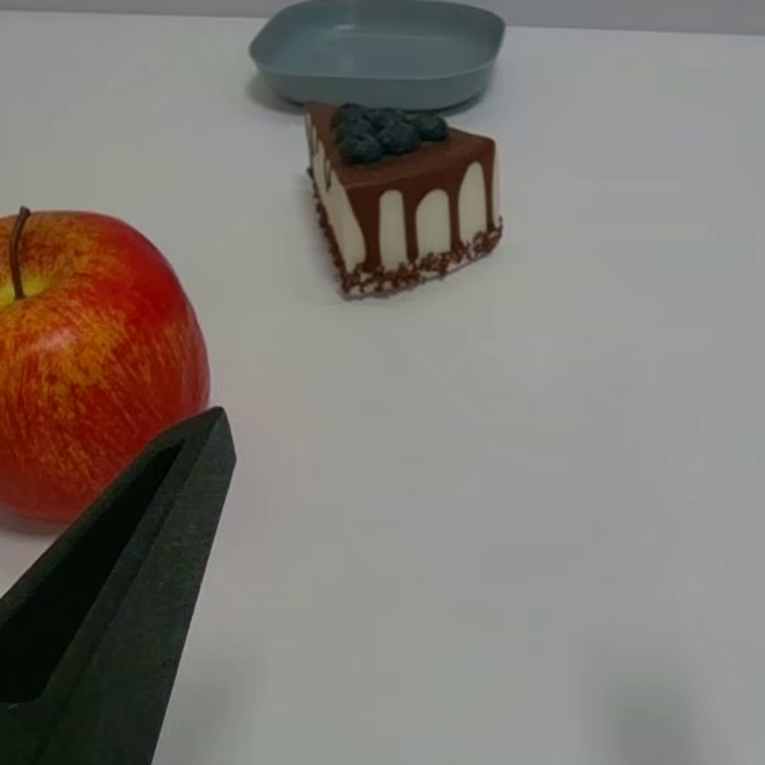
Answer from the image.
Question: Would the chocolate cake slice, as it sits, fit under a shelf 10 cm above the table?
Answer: yep

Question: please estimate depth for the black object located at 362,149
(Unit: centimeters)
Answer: roughly 31.0 cm

